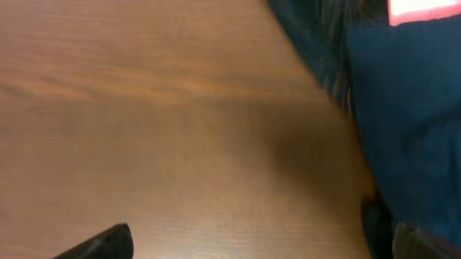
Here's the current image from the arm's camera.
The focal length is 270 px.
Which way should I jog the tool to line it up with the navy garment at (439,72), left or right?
right
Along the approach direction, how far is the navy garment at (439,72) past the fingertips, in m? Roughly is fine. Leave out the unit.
0.19
